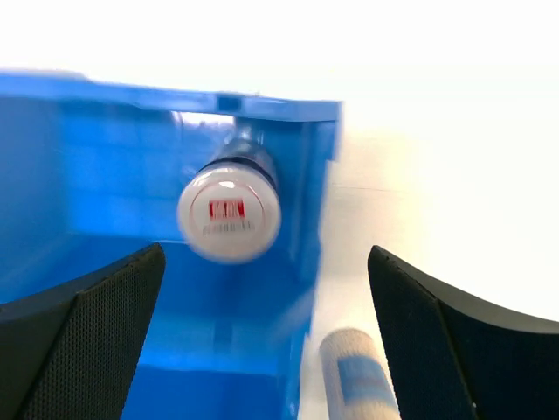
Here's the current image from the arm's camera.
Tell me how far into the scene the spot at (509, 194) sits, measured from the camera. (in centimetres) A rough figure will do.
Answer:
Depth: 32 centimetres.
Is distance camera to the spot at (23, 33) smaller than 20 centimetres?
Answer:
No.
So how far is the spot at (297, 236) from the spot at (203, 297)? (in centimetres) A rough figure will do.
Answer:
Roughly 11 centimetres in a straight line.
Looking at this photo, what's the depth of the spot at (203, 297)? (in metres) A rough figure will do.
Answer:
Estimated at 0.25 metres.
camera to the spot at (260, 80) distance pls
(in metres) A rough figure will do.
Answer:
It's roughly 0.29 metres from the lens.
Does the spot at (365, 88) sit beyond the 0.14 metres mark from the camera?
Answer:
Yes.
